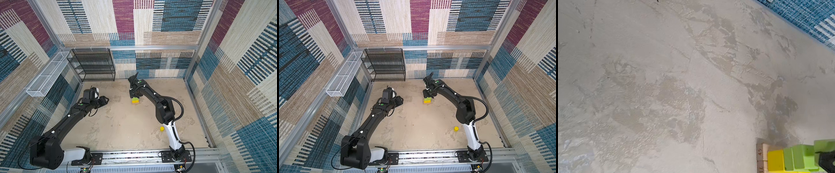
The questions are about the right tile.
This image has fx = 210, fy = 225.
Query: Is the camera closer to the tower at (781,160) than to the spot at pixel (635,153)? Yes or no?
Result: No
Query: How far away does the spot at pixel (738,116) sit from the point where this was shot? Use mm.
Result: Around 335 millimeters.
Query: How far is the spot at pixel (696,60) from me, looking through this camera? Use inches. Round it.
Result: That's 13 inches.
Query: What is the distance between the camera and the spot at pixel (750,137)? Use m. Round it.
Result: It's about 0.33 meters away.
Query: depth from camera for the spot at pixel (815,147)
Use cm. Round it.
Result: Maybe 26 centimeters.
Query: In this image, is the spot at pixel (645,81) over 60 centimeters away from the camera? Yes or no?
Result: No
